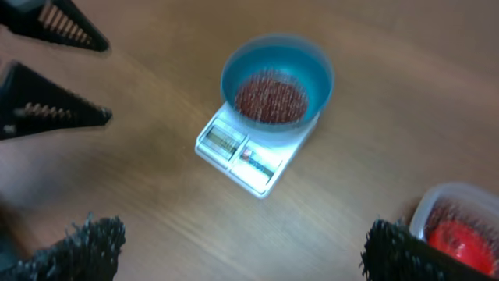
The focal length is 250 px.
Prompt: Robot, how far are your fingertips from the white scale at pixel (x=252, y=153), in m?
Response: 0.328 metres

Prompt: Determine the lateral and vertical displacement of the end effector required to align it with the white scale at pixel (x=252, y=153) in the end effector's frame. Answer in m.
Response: Right: 0.006 metres and down: 0.125 metres

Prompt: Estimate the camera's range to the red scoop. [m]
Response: 0.329 metres

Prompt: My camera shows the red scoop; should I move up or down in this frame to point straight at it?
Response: Down

